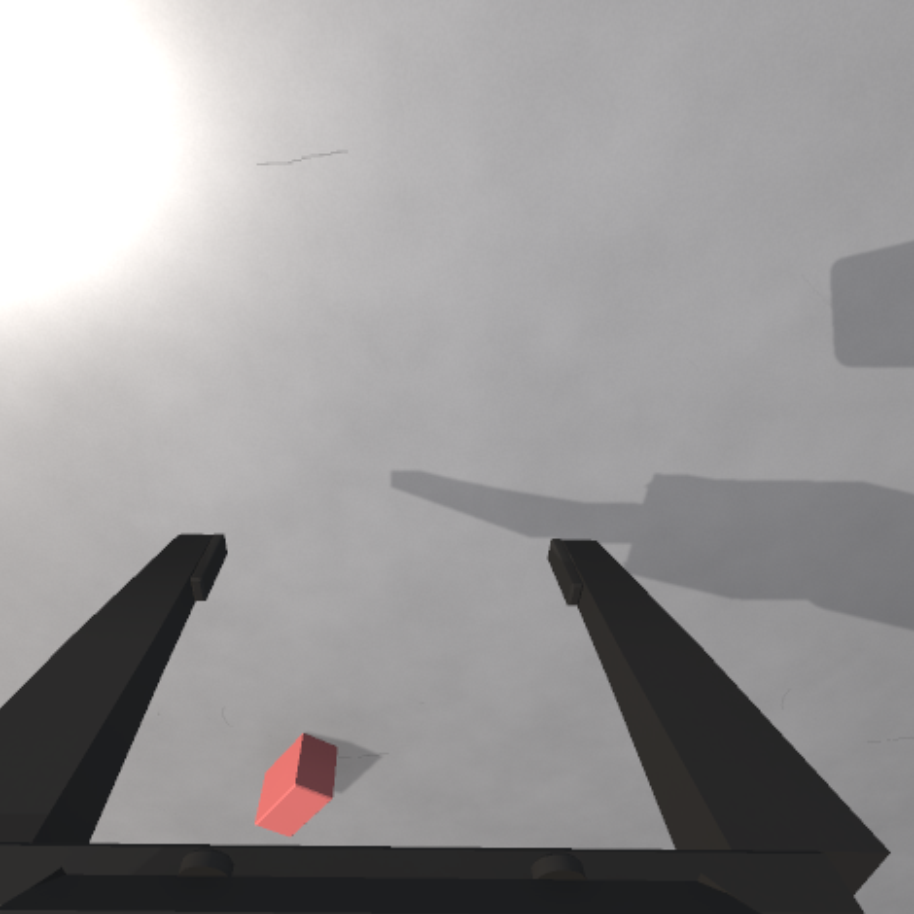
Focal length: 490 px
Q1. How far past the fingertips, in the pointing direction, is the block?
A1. 2.7 centimetres

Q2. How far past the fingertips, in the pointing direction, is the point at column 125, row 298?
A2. 5.0 centimetres

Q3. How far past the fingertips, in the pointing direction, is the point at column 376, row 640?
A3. 4.9 centimetres

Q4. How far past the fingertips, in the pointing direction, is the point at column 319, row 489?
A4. 5.0 centimetres

